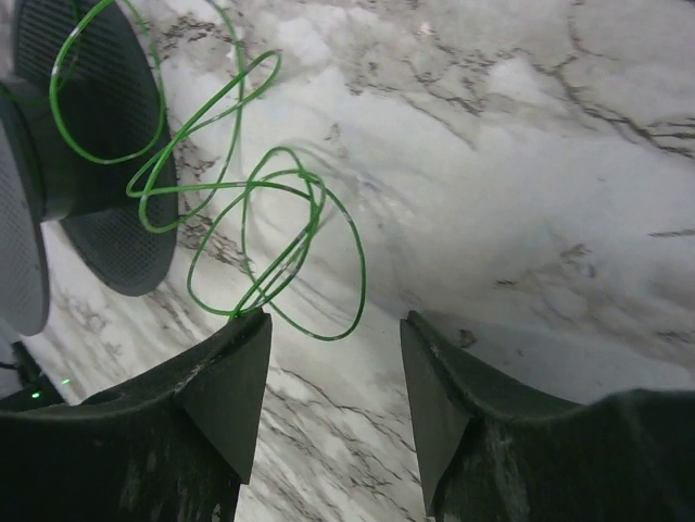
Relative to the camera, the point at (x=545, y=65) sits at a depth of 10.3 centimeters.
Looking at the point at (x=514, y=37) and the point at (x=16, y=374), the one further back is the point at (x=16, y=374).
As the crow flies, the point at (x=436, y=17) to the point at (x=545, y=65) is 3.3 centimeters.
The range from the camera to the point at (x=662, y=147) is 9.4 centimeters.
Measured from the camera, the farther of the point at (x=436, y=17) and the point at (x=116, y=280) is the point at (x=116, y=280).
